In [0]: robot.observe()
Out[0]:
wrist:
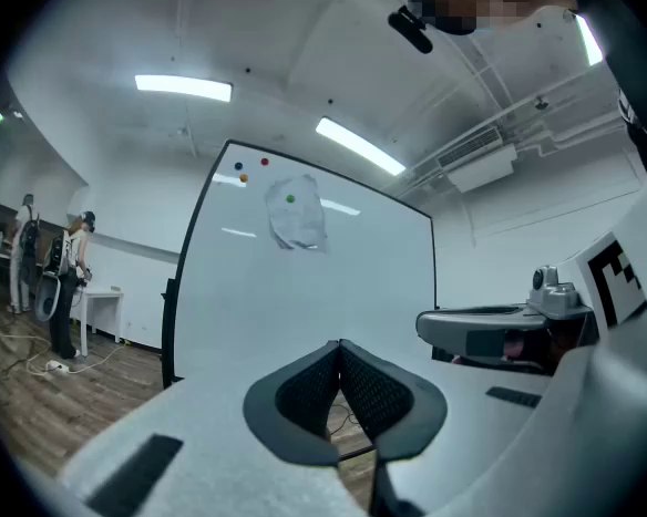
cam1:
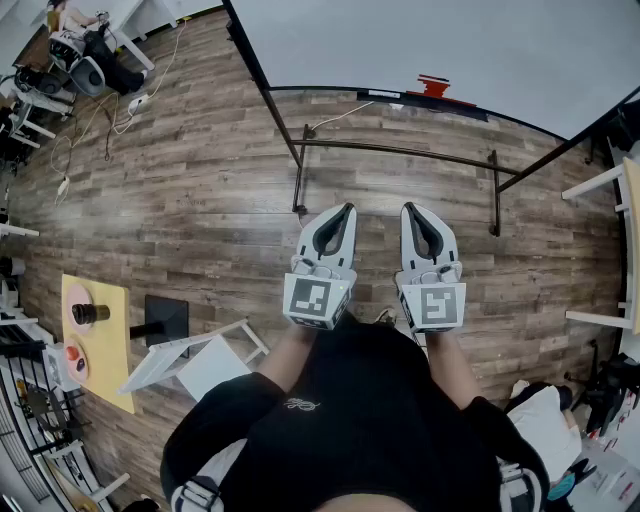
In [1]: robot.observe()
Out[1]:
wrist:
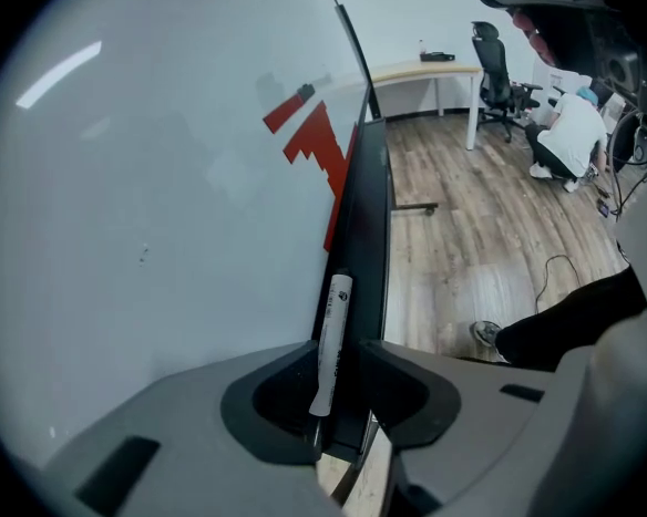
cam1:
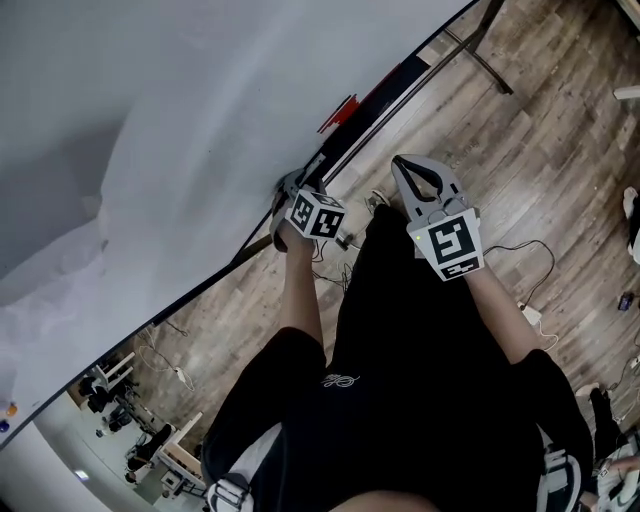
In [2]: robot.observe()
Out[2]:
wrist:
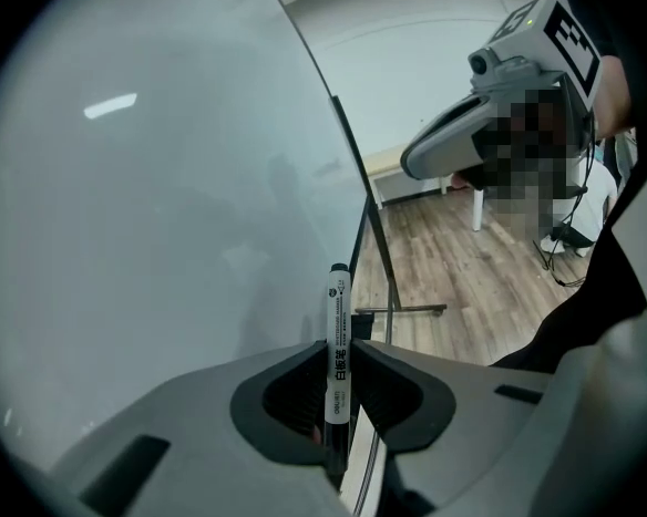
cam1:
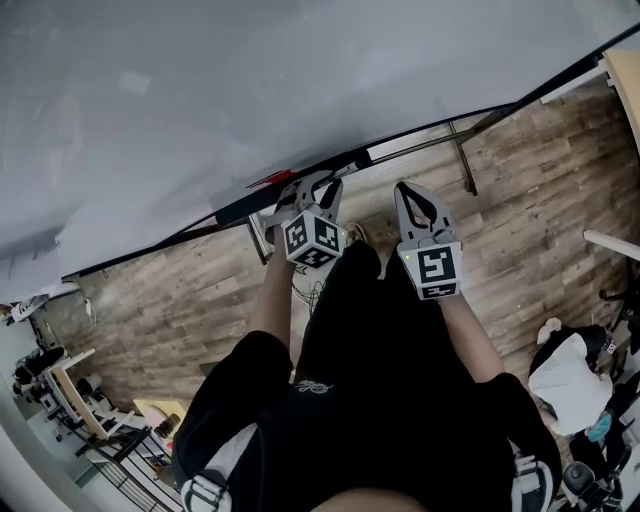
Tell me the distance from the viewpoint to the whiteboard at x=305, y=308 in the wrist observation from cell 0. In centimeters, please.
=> 60.6 cm
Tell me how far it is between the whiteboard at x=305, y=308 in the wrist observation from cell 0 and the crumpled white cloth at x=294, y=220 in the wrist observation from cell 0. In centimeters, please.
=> 33.7 cm
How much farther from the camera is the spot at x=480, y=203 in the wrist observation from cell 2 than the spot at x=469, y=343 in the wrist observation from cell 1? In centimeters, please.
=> 41.7 cm
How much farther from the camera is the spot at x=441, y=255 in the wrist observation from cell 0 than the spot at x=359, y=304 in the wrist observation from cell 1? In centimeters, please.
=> 250.1 cm
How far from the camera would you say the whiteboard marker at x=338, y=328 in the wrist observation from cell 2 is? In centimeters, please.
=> 10.7 cm
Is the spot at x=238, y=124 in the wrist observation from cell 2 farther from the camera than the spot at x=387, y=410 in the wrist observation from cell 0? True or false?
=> true
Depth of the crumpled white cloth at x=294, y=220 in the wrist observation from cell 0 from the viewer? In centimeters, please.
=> 64.3 cm
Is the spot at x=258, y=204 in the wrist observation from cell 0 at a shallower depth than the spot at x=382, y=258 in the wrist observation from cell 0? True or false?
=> true
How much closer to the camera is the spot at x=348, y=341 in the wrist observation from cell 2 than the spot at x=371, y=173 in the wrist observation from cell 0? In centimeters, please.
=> 275.4 cm
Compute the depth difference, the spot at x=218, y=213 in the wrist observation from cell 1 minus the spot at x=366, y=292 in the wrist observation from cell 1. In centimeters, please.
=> -4.3 cm
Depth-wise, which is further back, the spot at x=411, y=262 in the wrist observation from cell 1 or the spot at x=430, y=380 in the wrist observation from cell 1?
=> the spot at x=411, y=262 in the wrist observation from cell 1
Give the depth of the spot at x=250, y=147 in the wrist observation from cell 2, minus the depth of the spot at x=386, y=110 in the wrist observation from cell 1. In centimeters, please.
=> -151.3 cm
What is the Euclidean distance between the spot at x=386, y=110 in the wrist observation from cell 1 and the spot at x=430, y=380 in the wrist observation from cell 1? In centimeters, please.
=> 262.8 cm
